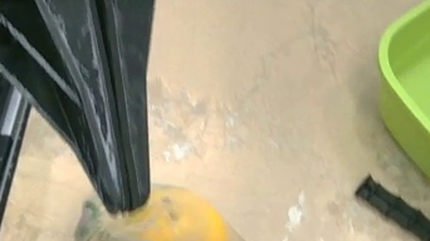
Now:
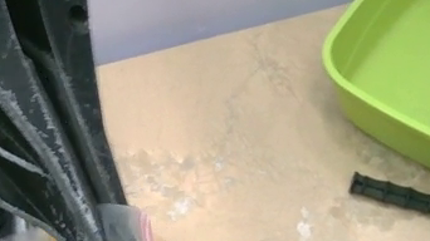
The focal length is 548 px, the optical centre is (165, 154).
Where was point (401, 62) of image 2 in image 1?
out of view
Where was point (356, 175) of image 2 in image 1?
[368, 178]
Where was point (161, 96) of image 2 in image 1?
[197, 29]
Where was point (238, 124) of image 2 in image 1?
[265, 85]
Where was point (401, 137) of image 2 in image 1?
out of view
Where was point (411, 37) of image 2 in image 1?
out of view
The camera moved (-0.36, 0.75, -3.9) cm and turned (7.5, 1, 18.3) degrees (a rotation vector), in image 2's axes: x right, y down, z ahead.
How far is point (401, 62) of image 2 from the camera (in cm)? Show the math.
In image 1: out of view, so can't triangulate
Estimated depth: about 61.4 cm
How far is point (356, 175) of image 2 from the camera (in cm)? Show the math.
In image 1: (368, 178)
Lens distortion: small
Without the rotation = (368, 178) rotated by (-7.5, -1, -18.3) degrees = (367, 185)
Disparity in x = 367 - 356 = 11 px
Pixels from centre = 367 - 165 = 202 px
Depth = (focal length * move right - pixels from centre * move ahead) / disparity = (548 * (-0.36) - 202 * (-3.9)) / 11 = (-197.28 - (-787.8)) / 11 = 590.52 / 11 = 53.7 cm
